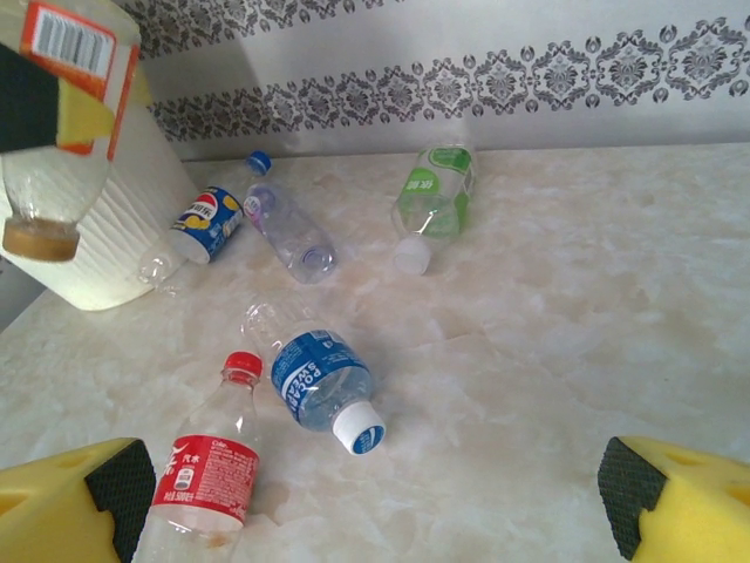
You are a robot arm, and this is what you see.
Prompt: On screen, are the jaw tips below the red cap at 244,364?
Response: Yes

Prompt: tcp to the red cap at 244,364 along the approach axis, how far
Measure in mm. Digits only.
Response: 241

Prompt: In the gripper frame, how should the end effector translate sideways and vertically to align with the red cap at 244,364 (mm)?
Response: 106 to the left, then 147 down

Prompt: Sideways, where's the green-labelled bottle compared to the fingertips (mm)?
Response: 54 to the right

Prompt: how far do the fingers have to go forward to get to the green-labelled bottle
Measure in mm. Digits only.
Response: 344

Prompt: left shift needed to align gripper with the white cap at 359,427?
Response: Yes

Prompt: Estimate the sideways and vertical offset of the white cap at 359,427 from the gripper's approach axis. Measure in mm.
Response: 10 to the left, then 140 down

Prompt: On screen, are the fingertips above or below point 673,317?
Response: Below

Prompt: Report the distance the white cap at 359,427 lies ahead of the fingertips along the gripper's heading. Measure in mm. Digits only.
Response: 160

